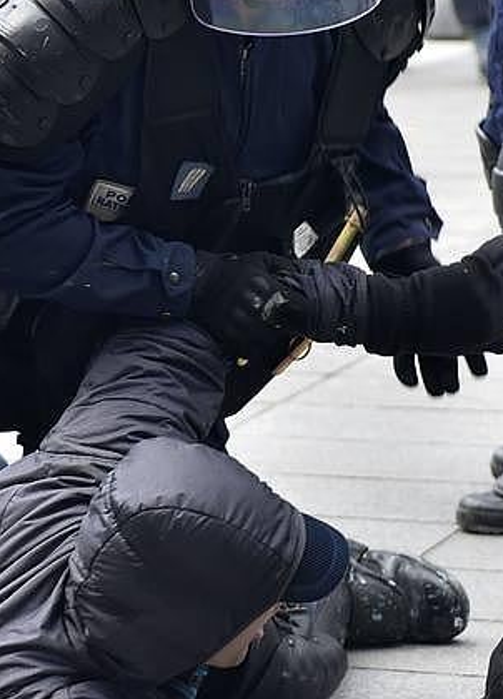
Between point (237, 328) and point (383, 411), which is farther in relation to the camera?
point (383, 411)

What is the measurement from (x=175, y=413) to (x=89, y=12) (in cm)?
53

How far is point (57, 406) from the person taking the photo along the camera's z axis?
3920 mm

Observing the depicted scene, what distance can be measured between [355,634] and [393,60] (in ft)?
2.78

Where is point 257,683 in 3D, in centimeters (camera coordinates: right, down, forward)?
(1, 44, 377)

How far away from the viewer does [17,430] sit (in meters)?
3.99

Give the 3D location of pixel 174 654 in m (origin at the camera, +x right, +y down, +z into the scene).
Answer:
(-0.09, 0.36, 3.37)

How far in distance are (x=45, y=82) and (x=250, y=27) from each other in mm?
280

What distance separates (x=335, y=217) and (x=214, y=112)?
0.36 metres

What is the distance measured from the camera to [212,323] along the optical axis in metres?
3.75

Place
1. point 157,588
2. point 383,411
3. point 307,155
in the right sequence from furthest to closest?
point 383,411 → point 307,155 → point 157,588

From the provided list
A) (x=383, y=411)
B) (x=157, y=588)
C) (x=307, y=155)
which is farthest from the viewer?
(x=383, y=411)

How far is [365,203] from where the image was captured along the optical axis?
13.2 ft

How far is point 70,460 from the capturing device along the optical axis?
3.61 metres

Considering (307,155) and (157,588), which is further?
(307,155)

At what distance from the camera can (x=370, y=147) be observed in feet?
13.3

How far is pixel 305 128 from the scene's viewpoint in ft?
12.9

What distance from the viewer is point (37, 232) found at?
365 centimetres

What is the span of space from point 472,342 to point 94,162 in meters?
0.57

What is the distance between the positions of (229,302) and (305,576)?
15.0 inches

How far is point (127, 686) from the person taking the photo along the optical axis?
3.42m

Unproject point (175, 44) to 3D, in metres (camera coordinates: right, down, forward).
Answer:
(-0.10, -0.40, 3.71)
